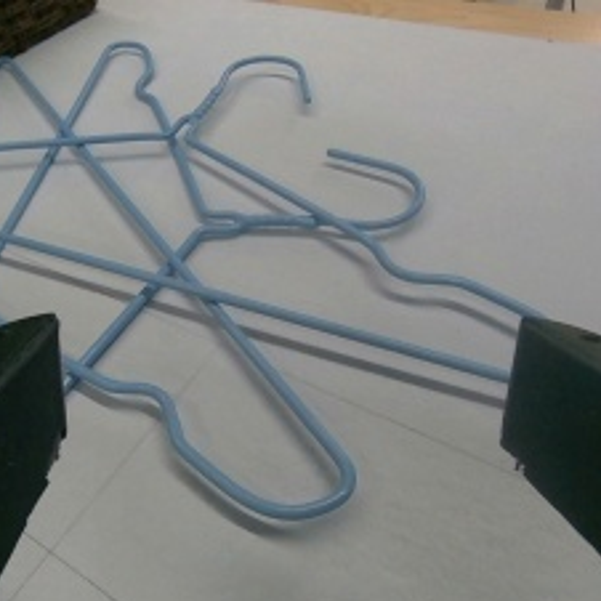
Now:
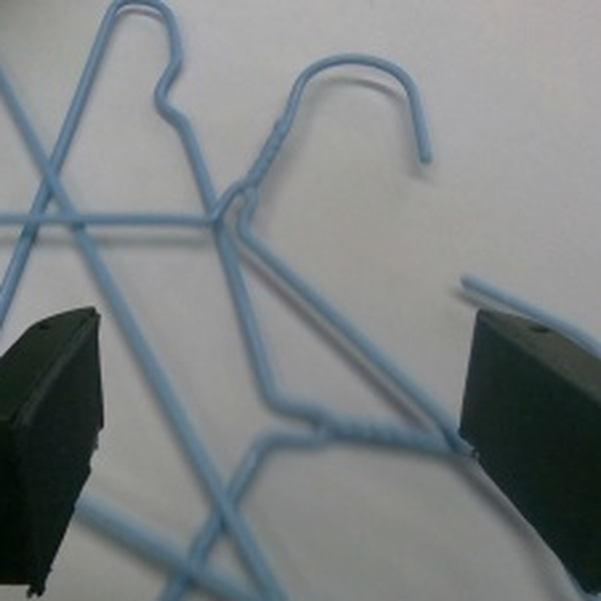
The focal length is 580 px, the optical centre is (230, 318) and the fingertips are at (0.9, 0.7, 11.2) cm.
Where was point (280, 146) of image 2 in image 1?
[215, 100]
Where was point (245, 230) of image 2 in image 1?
[191, 142]
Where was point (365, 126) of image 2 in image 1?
[272, 94]
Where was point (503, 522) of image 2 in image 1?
[351, 261]
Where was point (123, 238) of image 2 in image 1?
[112, 156]
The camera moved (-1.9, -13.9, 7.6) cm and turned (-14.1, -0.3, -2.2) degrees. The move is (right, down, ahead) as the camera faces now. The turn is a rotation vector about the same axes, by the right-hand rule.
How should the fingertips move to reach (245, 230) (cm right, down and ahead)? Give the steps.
Match in image 1: (191, 142)
Lens distortion: small
With the camera's turn undone = (191, 142) rotated by (14.1, 0.3, 2.2) degrees = (200, -32)
Parallax in y = -32 - 230 = -262 px
Pixels from centre = -32 - 318 = -350 px
Depth = (focal length × move down - pixels from centre × move ahead) / parallax = (580 × (-13.9) - (-350) × 7.6) / (-262) = (-8062 - (-2660)) / (-262) = -5402 / (-262) = 20.6 cm
Right of the camera = (x - centre x) × depth / focal length = (245 - 230) × 20.6 / 580 = 0.5 cm
Down from the camera = (y - centre y) × depth / focal length = (230 - 318) × 20.6 / 580 = -3.1 cm
From the fingertips = (right, down, depth) - fingertips = (0.5, -3.1, 20.6) - (0.9, 0.7, 11.2) = (-0.4, -3.8, 9.4) cm
Between the fingers? no
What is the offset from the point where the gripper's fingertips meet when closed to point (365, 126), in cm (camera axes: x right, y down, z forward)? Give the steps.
Match in image 1: (272, 94)
Lens distortion: small
With the camera's turn undone = (272, 94) rotated by (14.1, 0.3, 2.2) degrees = (294, -89)
Parallax in y = -89 - 126 = -215 px
Pixels from centre = -89 - 318 = -407 px
Depth = (focal length × move down - pixels from centre × move ahead) / parallax = (580 × (-13.9) - (-407) × 7.6) / (-215) = (-8062 - (-3093.2)) / (-215) = -4968.8 / (-215) = 23.1 cm
Right of the camera = (x - centre x) × depth / focal length = (365 - 230) × 23.1 / 580 = 5.4 cm
Down from the camera = (y - centre y) × depth / focal length = (126 - 318) × 23.1 / 580 = -7.6 cm
From the fingertips = (right, down, depth) - fingertips = (5.4, -7.6, 23.1) - (0.9, 0.7, 11.2) = (4.5, -8.3, 11.9) cm
Between the fingers? no
